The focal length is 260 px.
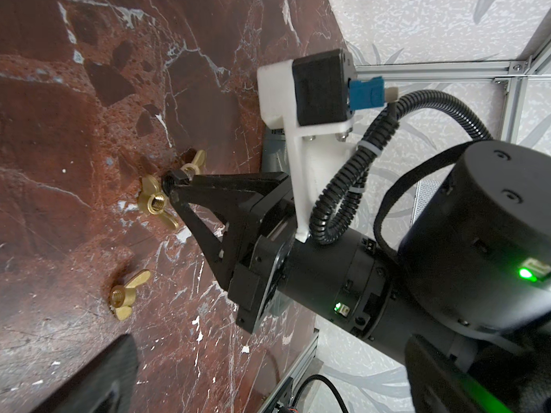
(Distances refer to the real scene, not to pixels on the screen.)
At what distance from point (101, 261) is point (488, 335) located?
0.737 feet

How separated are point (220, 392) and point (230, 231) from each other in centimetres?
30.3

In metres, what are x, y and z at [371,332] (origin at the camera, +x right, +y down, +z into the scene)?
(0.054, 0.066, 0.151)

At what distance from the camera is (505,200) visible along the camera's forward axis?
92 mm

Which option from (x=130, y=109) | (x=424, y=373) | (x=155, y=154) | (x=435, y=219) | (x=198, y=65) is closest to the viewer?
(x=424, y=373)

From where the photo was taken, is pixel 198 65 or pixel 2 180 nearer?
pixel 2 180

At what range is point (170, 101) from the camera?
209mm

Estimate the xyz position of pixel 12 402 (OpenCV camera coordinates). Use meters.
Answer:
(-0.152, 0.105, 0.153)

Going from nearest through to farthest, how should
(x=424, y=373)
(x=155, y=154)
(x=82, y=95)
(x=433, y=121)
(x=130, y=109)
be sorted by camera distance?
1. (x=424, y=373)
2. (x=82, y=95)
3. (x=130, y=109)
4. (x=155, y=154)
5. (x=433, y=121)

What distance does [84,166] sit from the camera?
0.163m

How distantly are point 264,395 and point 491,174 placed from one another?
0.552 meters

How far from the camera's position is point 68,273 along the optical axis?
0.545 ft

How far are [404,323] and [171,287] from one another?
0.196 m

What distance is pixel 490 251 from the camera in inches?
3.73

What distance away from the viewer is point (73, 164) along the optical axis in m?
0.157

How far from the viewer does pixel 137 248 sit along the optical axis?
0.208 meters

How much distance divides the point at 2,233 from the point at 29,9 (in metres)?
0.107

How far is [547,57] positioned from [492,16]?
15.8cm

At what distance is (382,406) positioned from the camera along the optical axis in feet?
2.474

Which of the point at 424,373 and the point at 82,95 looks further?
the point at 82,95

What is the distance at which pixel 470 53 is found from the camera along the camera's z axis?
0.609 metres

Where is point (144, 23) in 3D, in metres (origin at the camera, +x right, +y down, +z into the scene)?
(-0.091, -0.119, 0.179)

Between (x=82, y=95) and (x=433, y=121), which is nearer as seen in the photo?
(x=82, y=95)
